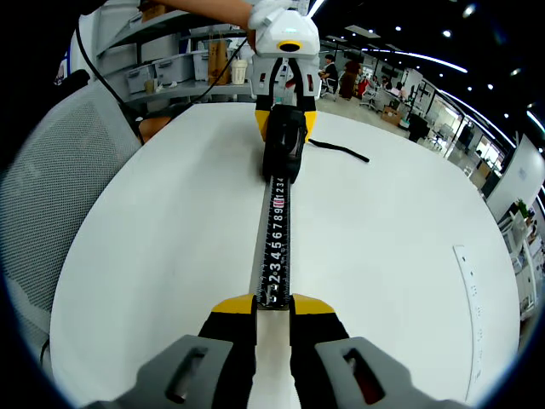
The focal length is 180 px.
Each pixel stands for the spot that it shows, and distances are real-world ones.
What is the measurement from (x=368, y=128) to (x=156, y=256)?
1.886ft

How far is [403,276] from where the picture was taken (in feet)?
0.50

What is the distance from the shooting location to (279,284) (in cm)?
12.5

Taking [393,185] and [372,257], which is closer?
[372,257]

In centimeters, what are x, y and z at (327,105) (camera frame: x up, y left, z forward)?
(214.8, -106.0, 314.2)

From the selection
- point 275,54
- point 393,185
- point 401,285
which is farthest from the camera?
point 393,185

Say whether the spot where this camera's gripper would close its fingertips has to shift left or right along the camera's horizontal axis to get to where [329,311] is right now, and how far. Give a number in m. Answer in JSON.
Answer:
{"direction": "right", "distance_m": 0.024}

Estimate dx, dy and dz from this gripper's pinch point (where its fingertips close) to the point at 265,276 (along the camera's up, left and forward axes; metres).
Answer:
(0.012, 0.012, 0.003)

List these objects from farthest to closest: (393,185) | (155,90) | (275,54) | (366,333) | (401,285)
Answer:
(155,90)
(393,185)
(275,54)
(401,285)
(366,333)

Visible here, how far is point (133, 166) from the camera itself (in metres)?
0.22

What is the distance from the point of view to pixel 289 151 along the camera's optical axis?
7.47 inches

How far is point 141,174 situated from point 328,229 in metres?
0.27

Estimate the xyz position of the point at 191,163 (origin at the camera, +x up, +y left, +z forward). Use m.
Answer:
(0.068, 0.123, 0.237)

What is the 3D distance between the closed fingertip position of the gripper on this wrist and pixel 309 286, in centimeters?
3.1

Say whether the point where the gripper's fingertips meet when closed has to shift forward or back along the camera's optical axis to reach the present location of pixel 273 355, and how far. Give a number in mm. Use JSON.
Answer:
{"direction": "back", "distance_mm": 24}

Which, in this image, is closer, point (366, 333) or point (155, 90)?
point (366, 333)

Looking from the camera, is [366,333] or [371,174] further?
[371,174]

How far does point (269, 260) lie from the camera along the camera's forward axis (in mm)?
139

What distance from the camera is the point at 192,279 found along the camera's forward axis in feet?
0.44

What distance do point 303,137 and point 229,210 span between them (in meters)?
0.12

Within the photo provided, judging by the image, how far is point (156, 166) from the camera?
0.744ft

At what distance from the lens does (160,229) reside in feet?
0.53

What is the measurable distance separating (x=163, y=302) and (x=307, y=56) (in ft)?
1.08

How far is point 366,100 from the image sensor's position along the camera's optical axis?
12.519 ft

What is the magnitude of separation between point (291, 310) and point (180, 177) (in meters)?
0.21

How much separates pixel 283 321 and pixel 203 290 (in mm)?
69

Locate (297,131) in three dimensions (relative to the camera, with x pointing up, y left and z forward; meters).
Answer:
(0.087, -0.024, 0.187)
